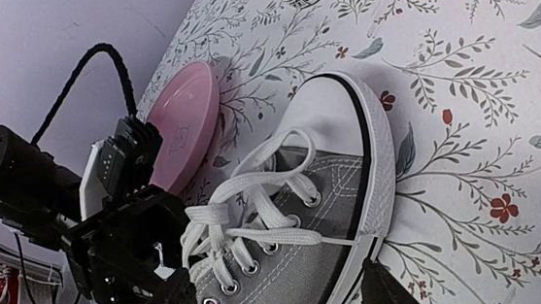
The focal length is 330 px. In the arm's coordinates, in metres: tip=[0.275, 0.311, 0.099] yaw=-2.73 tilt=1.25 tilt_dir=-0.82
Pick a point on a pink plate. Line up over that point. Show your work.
Pink plate: at (185, 112)
Going straight down, the gripper lands at: (405, 290)
Offset right in the picture: about -0.246 m
Offset up in the picture: about 0.249 m
Picture right, in the arm's axes = (cos(yaw), sin(yaw)) = (cos(-2.73), sin(-2.73)) = (-0.916, -0.400)
Picture up, in the arm's axes = (-sin(yaw), cos(yaw)) = (0.400, -0.916)
Move = offset right * picture right + offset up * picture up = -0.246 * (-0.916, -0.400) + 0.249 * (0.400, -0.916) = (0.325, -0.130) m
New position = tip + move = (0.275, 0.311) + (0.325, -0.130) = (0.600, 0.181) m
Length of the move = sqrt(0.325^2 + (-0.130)^2) = 0.350 m
Lined up before the move (within 0.02 m)? 0.350 >= 0.02, so no
